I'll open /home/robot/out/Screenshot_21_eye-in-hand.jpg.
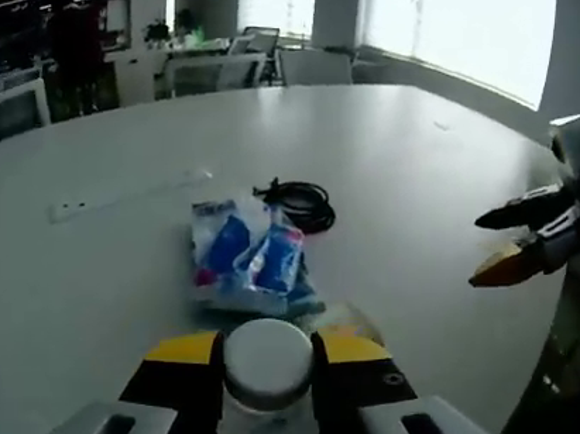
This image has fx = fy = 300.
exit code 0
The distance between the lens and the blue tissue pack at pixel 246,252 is twenty-nine centimetres.
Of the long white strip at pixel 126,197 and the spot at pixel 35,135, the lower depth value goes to the long white strip at pixel 126,197.
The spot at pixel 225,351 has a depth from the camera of ten centimetres.
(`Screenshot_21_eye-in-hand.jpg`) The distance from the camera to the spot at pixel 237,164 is fifty-five centimetres.
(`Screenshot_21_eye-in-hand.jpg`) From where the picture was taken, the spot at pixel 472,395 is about twenty-two centimetres away.
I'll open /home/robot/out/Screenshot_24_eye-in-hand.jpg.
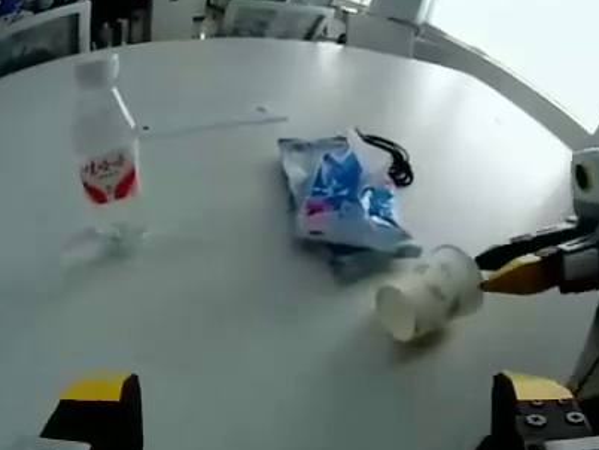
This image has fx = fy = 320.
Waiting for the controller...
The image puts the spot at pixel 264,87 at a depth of fifty-six centimetres.
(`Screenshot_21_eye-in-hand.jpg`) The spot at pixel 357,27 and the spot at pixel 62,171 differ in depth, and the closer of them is the spot at pixel 62,171.
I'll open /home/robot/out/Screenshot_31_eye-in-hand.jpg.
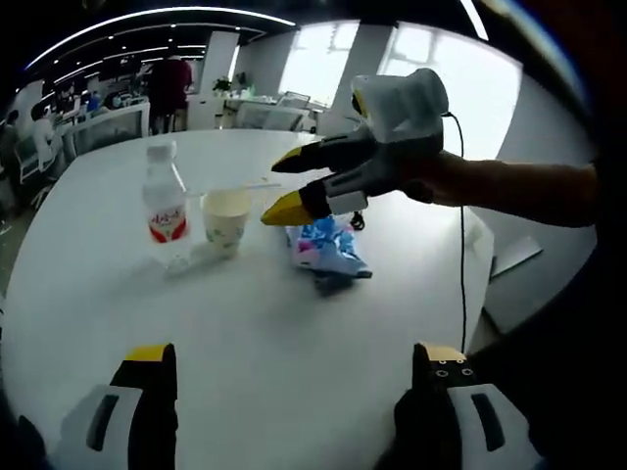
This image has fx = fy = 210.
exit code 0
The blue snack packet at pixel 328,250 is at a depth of thirty centimetres.
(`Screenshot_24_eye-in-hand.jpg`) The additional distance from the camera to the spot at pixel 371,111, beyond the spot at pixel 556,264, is thirty-seven centimetres.
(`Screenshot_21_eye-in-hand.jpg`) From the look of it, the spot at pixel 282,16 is three hundred twenty centimetres from the camera.
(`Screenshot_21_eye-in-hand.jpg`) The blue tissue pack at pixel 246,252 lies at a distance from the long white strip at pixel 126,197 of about twenty-nine centimetres.
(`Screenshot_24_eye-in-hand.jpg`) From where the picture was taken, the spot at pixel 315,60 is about seventy-three centimetres away.
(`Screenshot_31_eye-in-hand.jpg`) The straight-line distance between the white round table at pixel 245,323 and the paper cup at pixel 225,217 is fourteen centimetres.
